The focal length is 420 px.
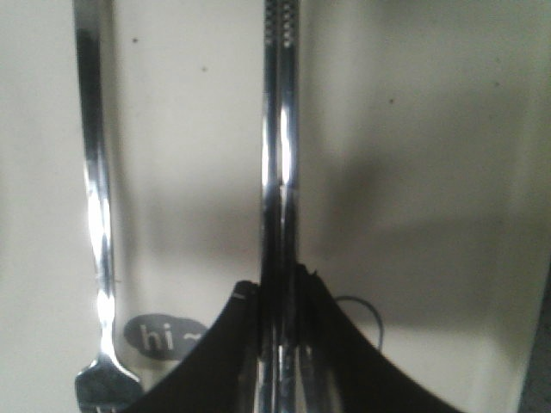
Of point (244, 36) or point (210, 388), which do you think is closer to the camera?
point (210, 388)

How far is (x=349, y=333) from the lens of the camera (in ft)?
0.276

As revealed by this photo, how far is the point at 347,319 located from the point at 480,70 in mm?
78

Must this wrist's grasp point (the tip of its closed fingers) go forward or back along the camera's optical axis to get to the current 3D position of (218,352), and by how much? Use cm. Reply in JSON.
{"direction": "back", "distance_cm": 3.8}

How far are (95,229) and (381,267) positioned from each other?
0.309 ft

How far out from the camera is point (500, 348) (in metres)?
0.136

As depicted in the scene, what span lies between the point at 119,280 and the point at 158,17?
8.6 centimetres

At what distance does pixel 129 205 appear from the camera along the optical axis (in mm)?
139

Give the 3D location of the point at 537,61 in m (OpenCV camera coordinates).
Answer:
(0.071, -0.036, 0.114)

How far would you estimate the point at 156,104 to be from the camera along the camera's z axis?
13.0 cm

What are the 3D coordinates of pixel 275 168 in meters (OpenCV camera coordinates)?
(0.001, -0.008, 0.123)

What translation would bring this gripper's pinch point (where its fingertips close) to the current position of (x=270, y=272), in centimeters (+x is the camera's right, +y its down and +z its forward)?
(-0.4, -1.0, 0.3)

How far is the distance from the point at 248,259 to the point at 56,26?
0.301 feet

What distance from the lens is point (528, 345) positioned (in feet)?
0.446

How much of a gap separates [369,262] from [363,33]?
0.068m

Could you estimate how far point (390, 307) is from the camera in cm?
13.8

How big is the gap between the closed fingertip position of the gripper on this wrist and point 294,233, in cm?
2.2

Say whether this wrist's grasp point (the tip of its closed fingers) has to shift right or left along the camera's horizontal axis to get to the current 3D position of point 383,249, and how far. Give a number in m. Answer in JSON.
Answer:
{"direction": "right", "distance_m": 0.032}

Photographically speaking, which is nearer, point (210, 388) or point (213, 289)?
point (210, 388)

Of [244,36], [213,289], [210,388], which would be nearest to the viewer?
[210,388]

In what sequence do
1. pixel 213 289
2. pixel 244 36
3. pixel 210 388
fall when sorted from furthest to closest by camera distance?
pixel 213 289 > pixel 244 36 > pixel 210 388

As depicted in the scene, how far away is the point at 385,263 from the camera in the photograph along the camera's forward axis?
13.4 centimetres

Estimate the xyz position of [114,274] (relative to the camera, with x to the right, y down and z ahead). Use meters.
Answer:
(-0.055, 0.027, 0.146)

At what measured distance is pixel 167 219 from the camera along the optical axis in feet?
0.456

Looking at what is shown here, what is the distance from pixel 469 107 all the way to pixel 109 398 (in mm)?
143

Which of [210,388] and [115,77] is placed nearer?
[210,388]

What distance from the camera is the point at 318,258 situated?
5.37 inches
